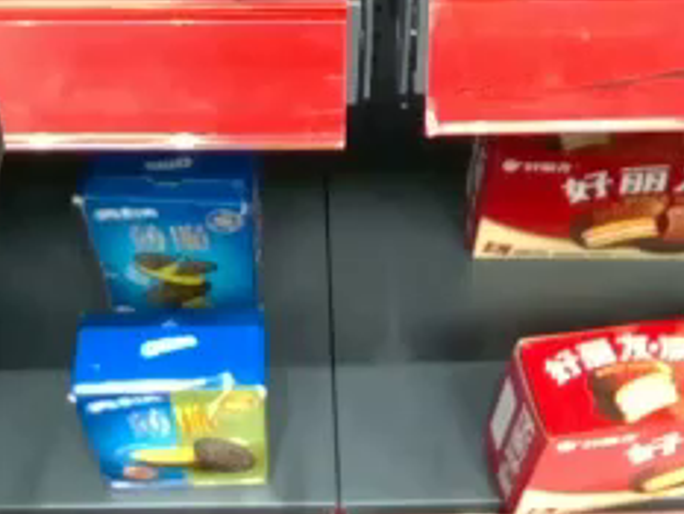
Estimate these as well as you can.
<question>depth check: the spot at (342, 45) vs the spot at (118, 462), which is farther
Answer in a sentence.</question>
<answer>The spot at (118, 462) is deeper.</answer>
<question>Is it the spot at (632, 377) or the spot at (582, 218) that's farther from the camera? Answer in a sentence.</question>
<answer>The spot at (582, 218) is more distant.</answer>
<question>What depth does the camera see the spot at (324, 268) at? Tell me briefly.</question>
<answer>Approximately 63.7 centimetres.</answer>
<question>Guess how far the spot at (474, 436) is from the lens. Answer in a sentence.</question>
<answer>I'd say 58.4 centimetres.</answer>
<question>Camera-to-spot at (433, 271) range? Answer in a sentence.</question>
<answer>That's 63.7 centimetres.</answer>
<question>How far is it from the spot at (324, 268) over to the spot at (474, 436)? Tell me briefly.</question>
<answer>Just about 14.3 centimetres.</answer>
